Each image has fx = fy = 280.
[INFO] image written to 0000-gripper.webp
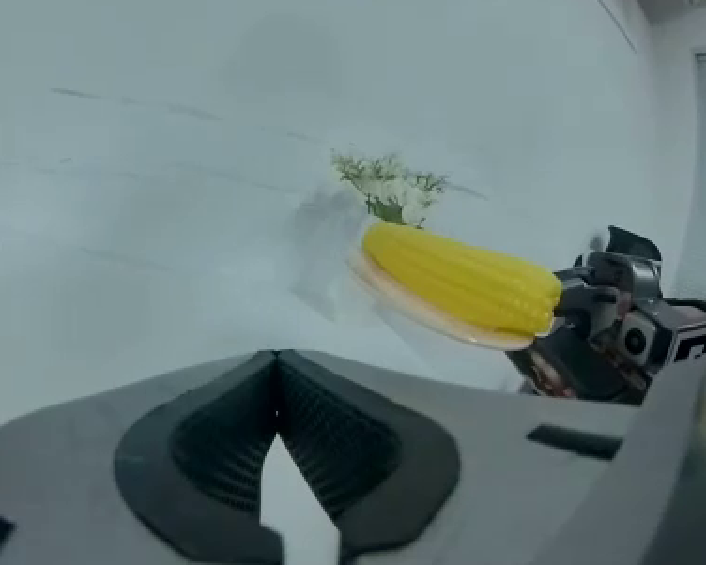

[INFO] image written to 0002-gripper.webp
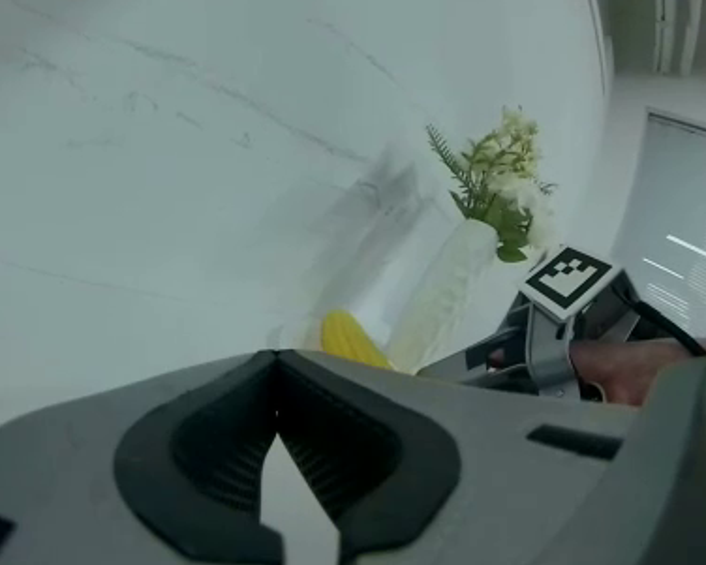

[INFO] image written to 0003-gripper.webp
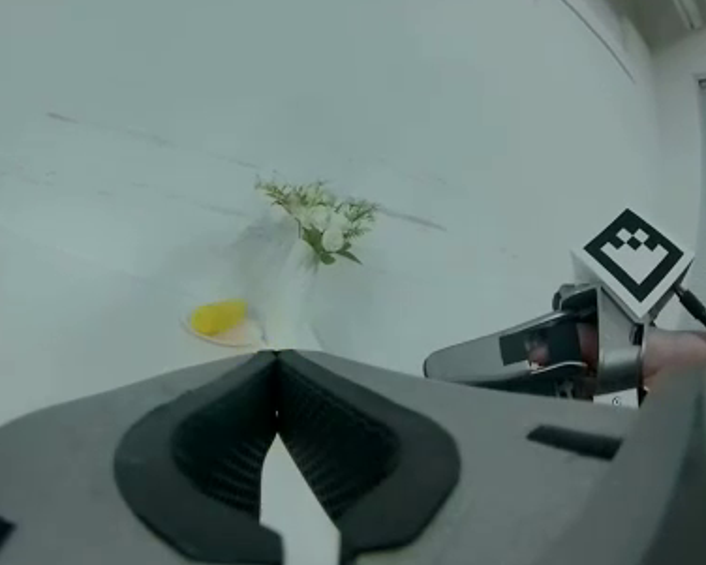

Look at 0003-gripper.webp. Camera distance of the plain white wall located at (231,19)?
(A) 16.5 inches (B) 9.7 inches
A
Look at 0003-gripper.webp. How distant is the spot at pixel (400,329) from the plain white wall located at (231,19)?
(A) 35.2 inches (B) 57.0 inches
A
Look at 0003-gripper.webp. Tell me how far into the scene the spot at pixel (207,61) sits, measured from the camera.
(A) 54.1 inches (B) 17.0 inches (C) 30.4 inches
B
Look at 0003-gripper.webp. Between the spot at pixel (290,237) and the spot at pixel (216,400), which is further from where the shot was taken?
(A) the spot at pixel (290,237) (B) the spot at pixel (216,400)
A
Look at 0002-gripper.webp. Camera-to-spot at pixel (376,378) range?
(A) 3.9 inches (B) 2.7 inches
A
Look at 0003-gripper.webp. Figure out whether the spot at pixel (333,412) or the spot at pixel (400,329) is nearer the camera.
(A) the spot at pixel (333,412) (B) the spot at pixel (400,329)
A
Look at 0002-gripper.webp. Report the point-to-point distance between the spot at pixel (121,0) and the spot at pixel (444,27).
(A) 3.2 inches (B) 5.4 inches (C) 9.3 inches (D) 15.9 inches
D
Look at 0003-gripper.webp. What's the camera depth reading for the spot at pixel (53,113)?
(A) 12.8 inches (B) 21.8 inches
A
